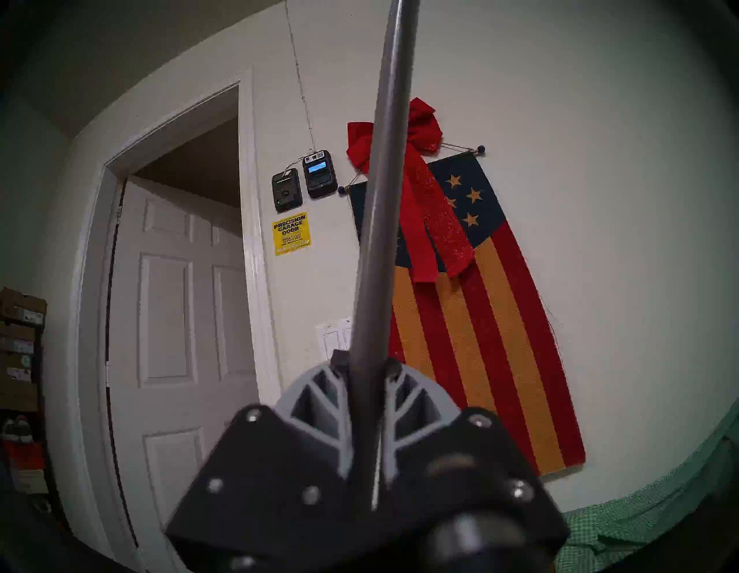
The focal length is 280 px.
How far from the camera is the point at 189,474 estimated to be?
18.8cm

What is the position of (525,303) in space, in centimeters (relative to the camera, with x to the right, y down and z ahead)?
(9.0, 1.0, 15.5)

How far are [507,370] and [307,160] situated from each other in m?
0.200

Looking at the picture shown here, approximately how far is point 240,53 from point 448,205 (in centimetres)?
32.9

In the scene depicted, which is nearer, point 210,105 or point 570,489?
point 570,489

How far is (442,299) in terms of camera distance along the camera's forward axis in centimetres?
16.7

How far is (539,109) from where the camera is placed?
0.629 feet

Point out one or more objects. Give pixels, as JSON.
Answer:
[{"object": "grey shoehorn", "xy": [382, 224]}]

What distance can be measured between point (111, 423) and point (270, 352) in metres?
0.134

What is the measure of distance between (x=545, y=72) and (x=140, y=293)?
15.63 inches

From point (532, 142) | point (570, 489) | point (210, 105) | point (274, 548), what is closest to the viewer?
point (274, 548)

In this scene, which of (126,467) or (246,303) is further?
(246,303)

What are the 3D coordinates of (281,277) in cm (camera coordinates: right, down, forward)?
(-6.2, -0.6, 20.1)

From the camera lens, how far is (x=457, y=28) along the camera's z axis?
23.7cm

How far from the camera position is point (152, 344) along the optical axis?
21.2 centimetres

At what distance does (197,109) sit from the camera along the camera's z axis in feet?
0.858

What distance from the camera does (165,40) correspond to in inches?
13.35

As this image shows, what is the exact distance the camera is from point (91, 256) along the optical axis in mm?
192
